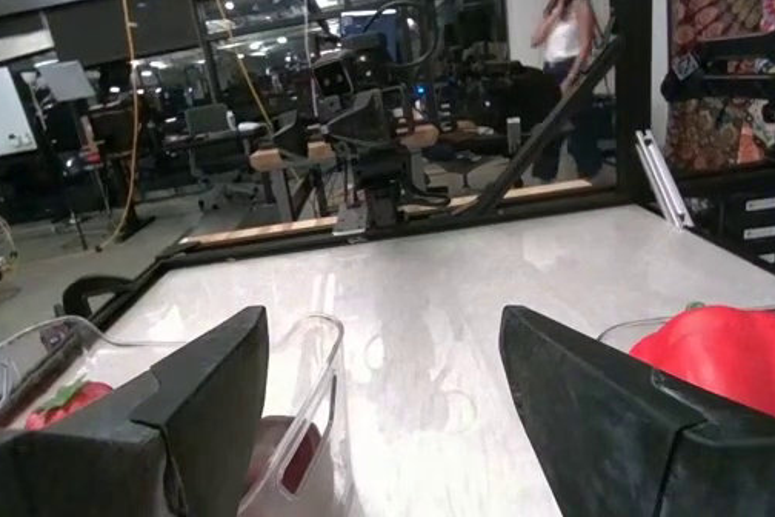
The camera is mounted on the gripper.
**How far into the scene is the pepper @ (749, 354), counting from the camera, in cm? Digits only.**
18.5

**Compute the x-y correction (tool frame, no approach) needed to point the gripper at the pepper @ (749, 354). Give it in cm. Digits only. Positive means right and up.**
(+14.4, -4.7)

